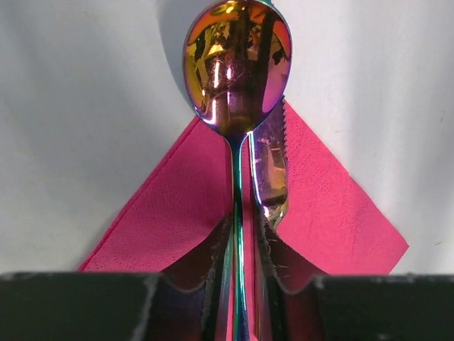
### If you stood in front of the camera looking at it, would the pink paper napkin at (334,225) be on your left?
Yes.

### If the photo were a map with north at the top, would the knife at (268,137) be north of the spoon at (238,46)?
No.

